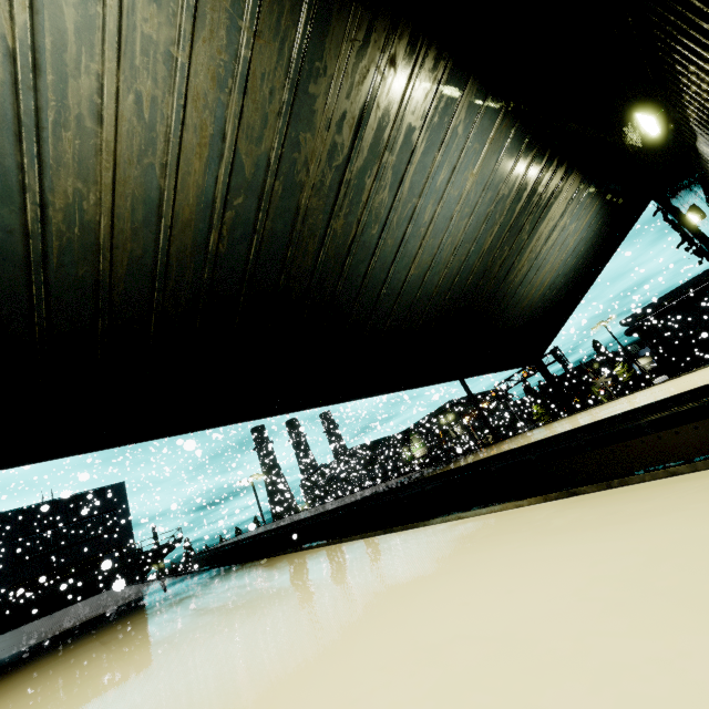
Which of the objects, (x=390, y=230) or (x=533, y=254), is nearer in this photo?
(x=390, y=230)

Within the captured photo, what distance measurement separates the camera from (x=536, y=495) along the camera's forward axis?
1282 millimetres

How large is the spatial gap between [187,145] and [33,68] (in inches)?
40.9

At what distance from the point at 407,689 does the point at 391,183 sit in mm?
5099

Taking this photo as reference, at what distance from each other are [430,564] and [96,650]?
194cm

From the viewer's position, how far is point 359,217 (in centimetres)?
478

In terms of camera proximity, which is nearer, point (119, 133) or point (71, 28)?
point (71, 28)

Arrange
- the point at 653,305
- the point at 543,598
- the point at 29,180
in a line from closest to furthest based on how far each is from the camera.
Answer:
the point at 543,598
the point at 29,180
the point at 653,305

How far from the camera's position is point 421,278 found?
6.36 meters

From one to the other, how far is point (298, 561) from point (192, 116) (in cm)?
362

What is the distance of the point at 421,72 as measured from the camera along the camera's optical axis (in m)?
4.12

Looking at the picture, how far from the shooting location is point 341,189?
4383 mm

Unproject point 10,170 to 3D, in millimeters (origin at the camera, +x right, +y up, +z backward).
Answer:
(-2562, 1374, -2641)

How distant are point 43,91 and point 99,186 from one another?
658mm

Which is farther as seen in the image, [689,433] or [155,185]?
[155,185]

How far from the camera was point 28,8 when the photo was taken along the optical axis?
89.9 inches

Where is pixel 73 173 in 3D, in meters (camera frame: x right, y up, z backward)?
(-2.26, 1.46, -2.86)

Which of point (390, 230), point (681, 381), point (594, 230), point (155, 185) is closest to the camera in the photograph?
point (155, 185)

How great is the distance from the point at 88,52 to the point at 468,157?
4645mm

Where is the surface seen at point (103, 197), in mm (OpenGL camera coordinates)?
(-2164, 1352, -3057)

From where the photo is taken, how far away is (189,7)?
2.71 m

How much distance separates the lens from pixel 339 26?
133 inches

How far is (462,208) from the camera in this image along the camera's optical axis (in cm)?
593
